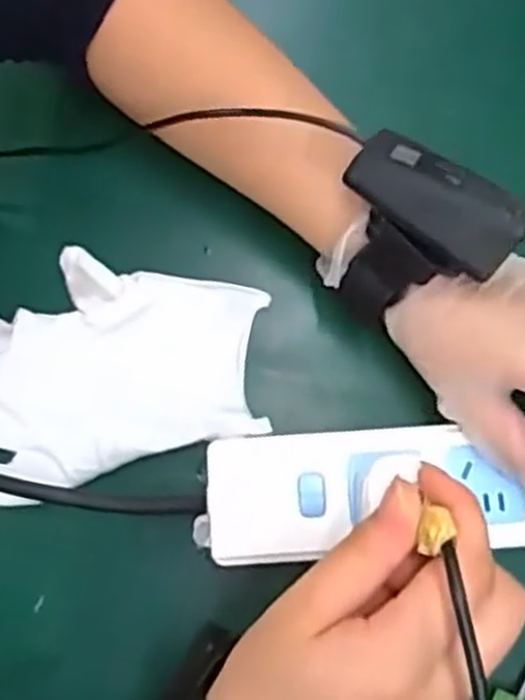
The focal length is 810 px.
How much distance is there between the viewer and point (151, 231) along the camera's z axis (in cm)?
41.6

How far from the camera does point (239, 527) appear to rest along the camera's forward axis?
1.177ft

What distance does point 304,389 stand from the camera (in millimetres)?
400

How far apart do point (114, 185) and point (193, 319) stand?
8.9cm

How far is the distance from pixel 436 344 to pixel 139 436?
14.3 centimetres

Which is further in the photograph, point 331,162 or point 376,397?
point 376,397

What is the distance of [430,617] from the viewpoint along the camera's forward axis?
266 mm

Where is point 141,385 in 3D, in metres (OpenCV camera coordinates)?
(-0.057, 0.017, 0.388)

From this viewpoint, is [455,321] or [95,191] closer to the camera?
[455,321]

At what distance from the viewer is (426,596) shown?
10.61 inches

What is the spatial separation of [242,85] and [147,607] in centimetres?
24.0

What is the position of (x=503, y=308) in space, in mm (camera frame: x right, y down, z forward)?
(97, -17, 326)

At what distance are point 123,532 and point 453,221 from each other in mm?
208

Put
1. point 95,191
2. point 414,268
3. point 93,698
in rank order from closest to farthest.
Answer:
point 414,268
point 93,698
point 95,191

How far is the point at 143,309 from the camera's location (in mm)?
396

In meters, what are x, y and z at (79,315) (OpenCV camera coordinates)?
(-0.089, -0.017, 0.396)

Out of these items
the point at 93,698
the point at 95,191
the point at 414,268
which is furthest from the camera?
the point at 95,191

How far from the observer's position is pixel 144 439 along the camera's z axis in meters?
0.381

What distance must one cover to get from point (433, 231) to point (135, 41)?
0.500 feet

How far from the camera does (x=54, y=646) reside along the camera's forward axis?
37.6cm

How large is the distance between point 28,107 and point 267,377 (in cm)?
19.9

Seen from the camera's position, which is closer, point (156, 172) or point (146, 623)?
point (146, 623)

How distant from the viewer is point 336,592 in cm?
27.8
